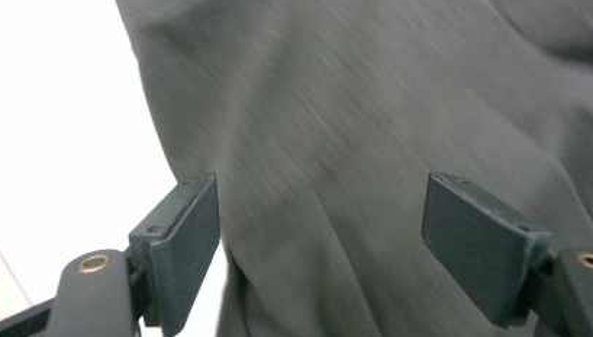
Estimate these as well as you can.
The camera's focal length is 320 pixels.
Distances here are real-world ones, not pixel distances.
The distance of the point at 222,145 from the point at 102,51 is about 107 mm.
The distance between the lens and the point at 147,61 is 212 mm.
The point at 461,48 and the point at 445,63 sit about 20 mm from each other.
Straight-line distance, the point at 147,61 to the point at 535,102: 282 mm.
